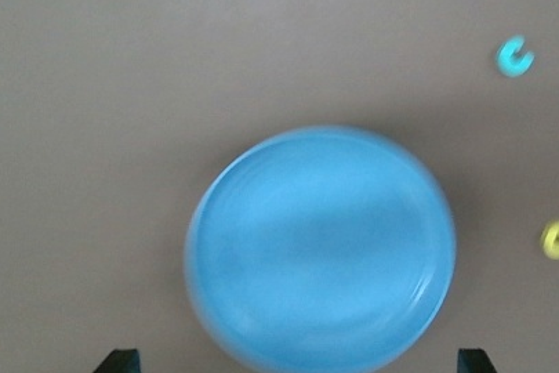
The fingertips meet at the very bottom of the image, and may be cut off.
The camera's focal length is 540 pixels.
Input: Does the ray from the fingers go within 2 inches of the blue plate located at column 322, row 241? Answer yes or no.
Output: Yes
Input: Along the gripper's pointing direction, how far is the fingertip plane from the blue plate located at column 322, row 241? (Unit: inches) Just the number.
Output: 9.9
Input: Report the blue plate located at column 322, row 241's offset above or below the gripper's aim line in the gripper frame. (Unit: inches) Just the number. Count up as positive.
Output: -1.0
